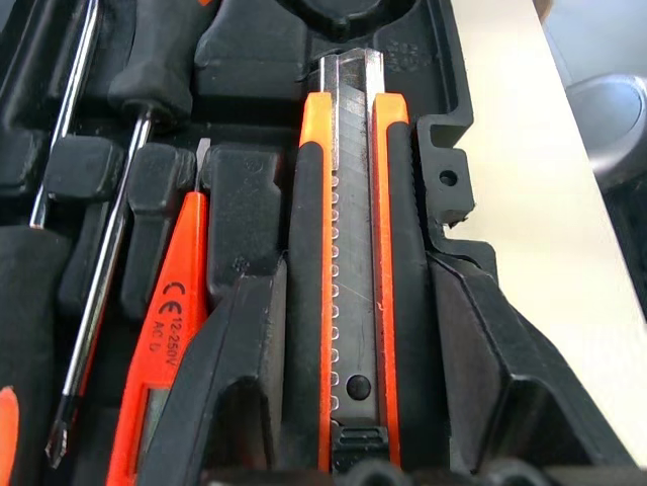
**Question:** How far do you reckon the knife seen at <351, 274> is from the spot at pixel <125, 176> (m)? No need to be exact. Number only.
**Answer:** 0.07

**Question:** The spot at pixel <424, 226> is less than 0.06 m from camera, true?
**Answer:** no

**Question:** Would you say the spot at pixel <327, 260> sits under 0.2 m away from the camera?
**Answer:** yes

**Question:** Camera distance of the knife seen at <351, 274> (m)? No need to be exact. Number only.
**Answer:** 0.09

